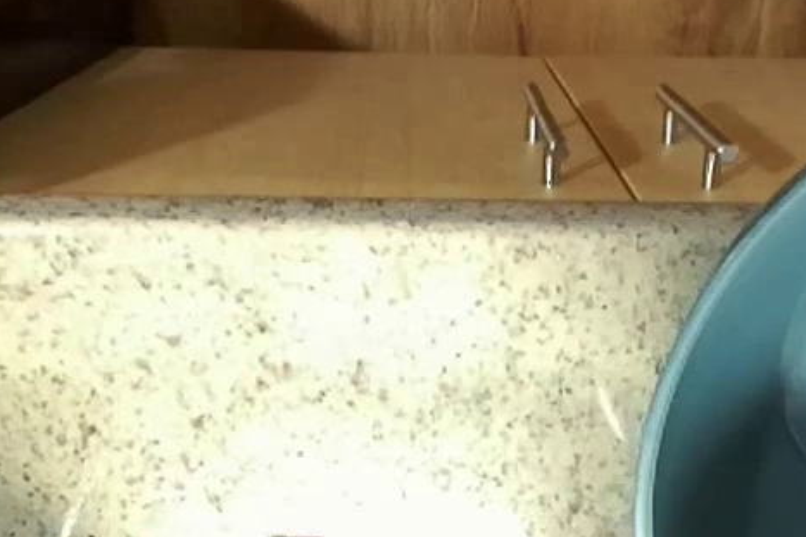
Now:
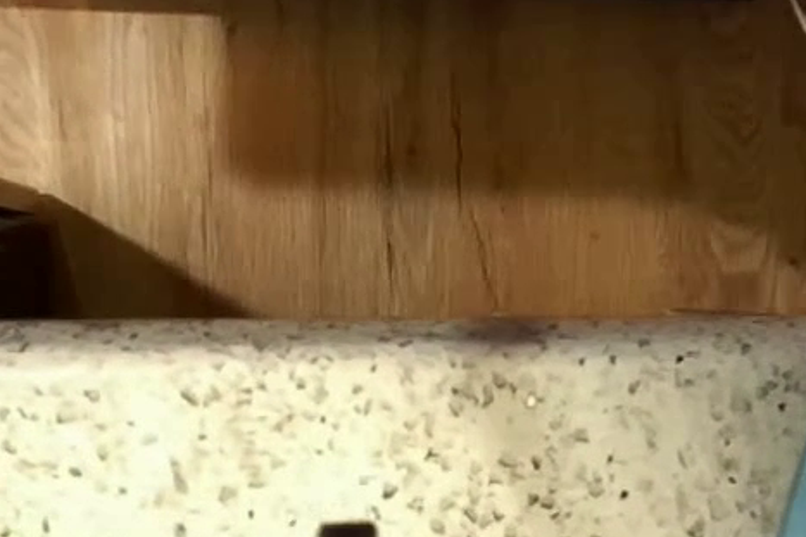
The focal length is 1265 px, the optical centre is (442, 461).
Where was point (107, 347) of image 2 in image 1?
[326, 220]
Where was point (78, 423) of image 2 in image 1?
[312, 262]
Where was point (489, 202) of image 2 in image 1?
out of view
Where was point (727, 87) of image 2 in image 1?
out of view
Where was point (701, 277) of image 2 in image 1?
out of view
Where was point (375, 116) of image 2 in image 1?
out of view
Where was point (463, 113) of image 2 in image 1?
out of view
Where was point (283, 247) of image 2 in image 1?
out of view
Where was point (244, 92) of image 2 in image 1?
out of view
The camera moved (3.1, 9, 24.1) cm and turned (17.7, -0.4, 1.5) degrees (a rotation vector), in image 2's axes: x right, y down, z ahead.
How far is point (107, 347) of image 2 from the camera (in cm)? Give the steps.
Match in image 1: (326, 220)
Lens distortion: small
Without the rotation = (326, 220) rotated by (-17.7, 0.4, -1.5) degrees = (335, 617)
Disparity in y = 617 - 347 = 270 px
Pixels from centre = 617 - 461 = 156 px
Depth = (focal length * move down - pixels from centre * move ahead) / disparity = (1265 * 9 - 156 * 24.1) / 270 = (11385 - 3759.6) / 270 = 7625.4 / 270 = 28.2 cm
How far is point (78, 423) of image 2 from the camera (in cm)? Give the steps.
Match in image 1: (312, 262)
Lens distortion: small
Without the rotation = (312, 262) rotated by (-17.7, 0.4, -1.5) degrees = (321, 659)
Disparity in x = 321 - 78 = 243 px
Pixels from centre = 321 - 442 = -121 px
Depth = (focal length * move right - pixels from centre * move ahead) / disparity = (1265 * 3.1 - (-121) * 24.1) / 243 = (3921.5 - (-2916.1)) / 243 = 6837.6 / 243 = 28.1 cm
